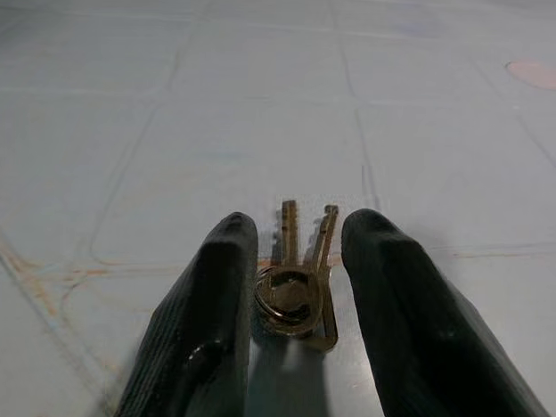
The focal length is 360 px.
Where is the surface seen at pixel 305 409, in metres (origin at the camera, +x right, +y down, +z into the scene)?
(0.007, 0.053, 0.096)

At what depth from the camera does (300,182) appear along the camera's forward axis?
0.509 ft

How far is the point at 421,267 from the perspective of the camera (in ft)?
0.23

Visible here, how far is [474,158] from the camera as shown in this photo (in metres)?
0.18

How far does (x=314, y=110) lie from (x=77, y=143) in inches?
4.58

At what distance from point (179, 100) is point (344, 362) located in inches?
5.76

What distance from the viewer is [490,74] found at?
0.26 m

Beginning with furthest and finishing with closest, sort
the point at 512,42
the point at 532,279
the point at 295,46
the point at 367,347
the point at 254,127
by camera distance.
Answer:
the point at 512,42, the point at 295,46, the point at 254,127, the point at 532,279, the point at 367,347

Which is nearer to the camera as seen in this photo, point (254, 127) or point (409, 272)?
point (409, 272)

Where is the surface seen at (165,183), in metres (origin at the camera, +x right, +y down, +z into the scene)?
(-0.045, -0.010, 0.144)

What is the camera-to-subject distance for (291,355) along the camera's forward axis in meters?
0.10

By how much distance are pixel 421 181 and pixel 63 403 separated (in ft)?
0.51

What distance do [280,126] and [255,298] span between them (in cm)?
9.4

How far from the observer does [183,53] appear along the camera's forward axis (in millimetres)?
219

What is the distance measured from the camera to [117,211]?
132 mm

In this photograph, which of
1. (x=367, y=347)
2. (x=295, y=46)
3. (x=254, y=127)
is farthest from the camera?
(x=295, y=46)

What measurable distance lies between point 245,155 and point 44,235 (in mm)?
83

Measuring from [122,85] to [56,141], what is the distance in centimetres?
5.2

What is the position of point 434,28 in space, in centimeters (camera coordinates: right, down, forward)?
(13.7, -15.7, 31.4)

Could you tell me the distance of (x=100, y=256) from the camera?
0.12 m

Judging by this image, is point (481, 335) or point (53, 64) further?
point (53, 64)

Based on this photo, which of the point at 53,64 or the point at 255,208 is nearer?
the point at 255,208

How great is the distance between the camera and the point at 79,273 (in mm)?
115
